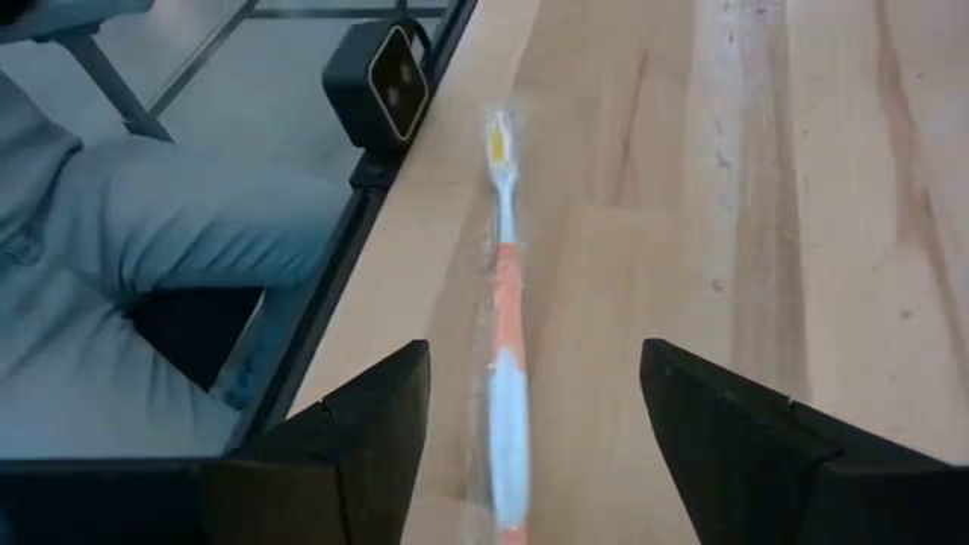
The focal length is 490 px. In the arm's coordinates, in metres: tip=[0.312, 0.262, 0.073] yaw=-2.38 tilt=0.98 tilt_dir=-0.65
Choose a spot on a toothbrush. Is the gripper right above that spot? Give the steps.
Toothbrush: at (509, 453)
Going straight down, the gripper lands at: (565, 446)
Gap right in the picture ≈ -0.018 m
Gap up in the picture ≈ -0.003 m
Picture right, in the arm's axes = (cos(yaw), sin(yaw)) = (cos(-2.38), sin(-2.38)) = (-0.724, -0.690)
Picture up, in the arm's axes = (-sin(yaw), cos(yaw)) = (0.690, -0.724)
Move = gap right · picture right + gap up · picture up = -0.018 · (-0.724, -0.690) + (-0.003) · (0.690, -0.724) = (0.011, 0.015) m
New position = tip + move = (0.312, 0.262) + (0.011, 0.015) = (0.323, 0.277) m
Distance to move = √(0.011² + 0.015²) = 0.019 m
Lined up (within 0.02 m)? 0.019 < 0.02, so yes
